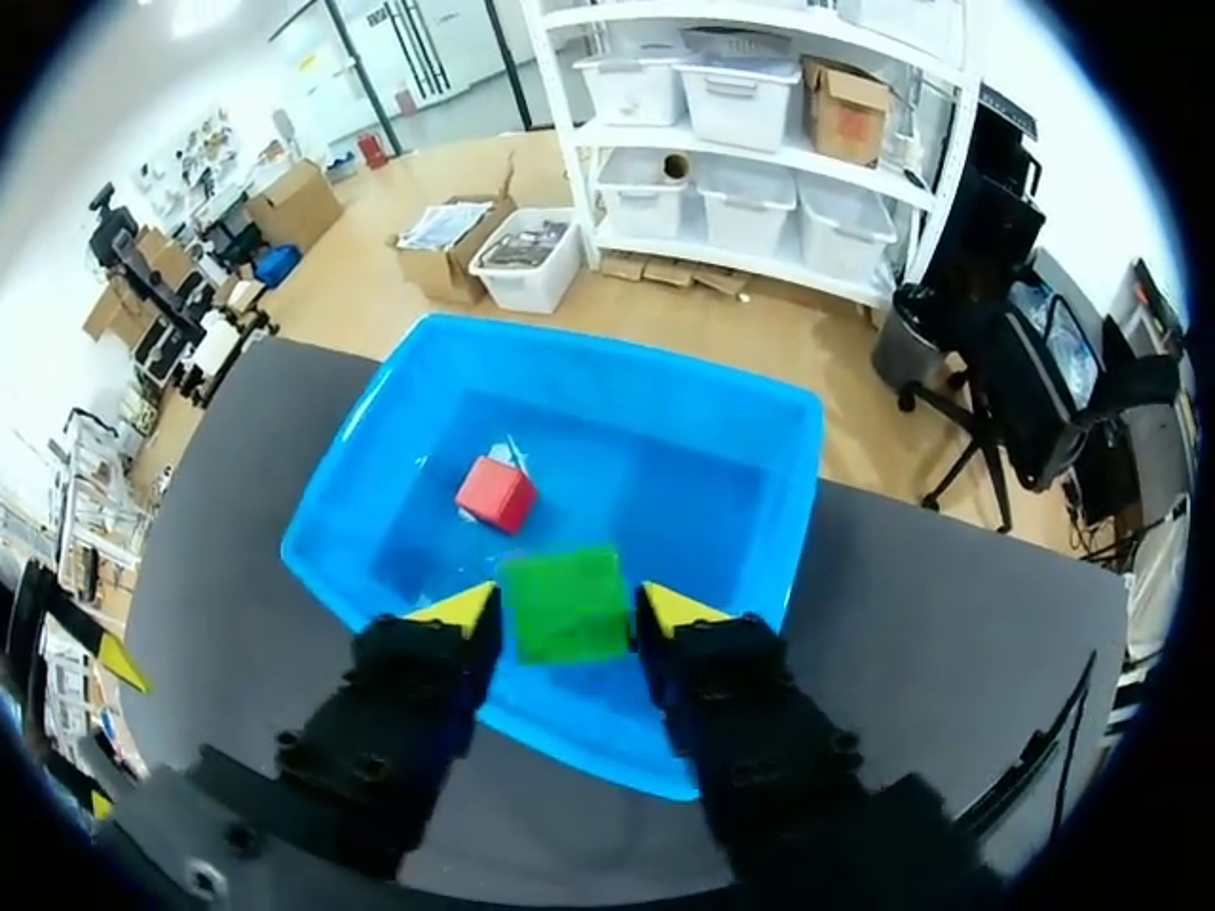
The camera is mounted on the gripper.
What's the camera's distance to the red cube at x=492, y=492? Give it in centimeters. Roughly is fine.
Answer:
About 20 centimeters.
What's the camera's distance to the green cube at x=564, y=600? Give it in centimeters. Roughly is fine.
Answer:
About 10 centimeters.
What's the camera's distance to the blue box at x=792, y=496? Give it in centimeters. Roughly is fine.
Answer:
About 13 centimeters.
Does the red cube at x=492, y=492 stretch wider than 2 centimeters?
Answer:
yes
